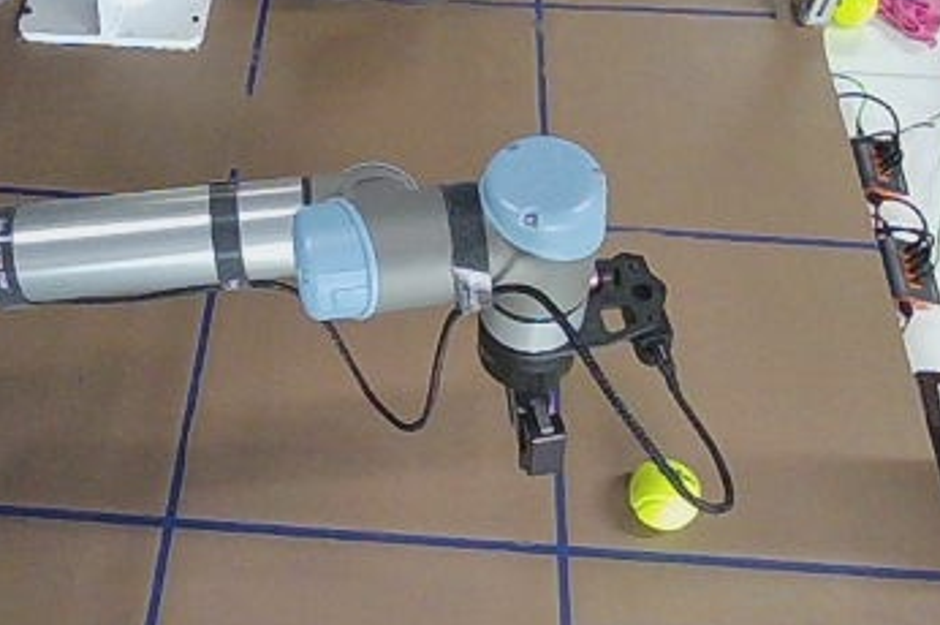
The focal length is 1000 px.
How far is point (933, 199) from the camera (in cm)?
138.1
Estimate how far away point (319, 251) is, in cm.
60.4
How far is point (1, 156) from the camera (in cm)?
129.8
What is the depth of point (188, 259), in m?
0.730
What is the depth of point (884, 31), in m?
1.577
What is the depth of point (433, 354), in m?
1.131
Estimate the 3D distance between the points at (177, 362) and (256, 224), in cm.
44.4
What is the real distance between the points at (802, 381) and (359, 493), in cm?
50.9
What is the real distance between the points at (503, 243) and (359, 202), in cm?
9.2
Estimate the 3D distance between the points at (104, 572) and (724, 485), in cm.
63.6
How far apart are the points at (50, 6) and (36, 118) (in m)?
0.196
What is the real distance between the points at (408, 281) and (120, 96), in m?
0.852
